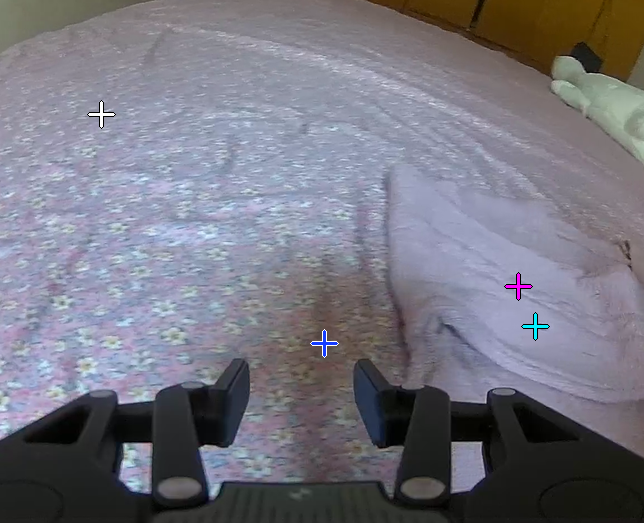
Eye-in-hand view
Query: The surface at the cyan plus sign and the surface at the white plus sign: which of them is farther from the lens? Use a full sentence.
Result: When the surface at the cyan plus sign and the surface at the white plus sign are compared by camera distance, the farther is the surface at the white plus sign.
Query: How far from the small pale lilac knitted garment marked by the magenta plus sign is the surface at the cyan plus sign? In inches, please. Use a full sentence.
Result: The straight-line distance between the surface at the cyan plus sign and the small pale lilac knitted garment marked by the magenta plus sign is 1.5 in.
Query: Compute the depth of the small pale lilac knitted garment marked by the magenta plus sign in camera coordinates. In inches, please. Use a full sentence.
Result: Measured from the camera, the small pale lilac knitted garment marked by the magenta plus sign is 12.1 in away.
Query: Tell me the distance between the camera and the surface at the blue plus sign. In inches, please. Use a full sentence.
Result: Looking through the camera, the surface at the blue plus sign is about 8.9 in away.
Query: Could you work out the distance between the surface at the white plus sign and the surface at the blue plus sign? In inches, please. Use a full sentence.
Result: In the real scene, the surface at the white plus sign and the surface at the blue plus sign are separated by 11.3 in, point to point.
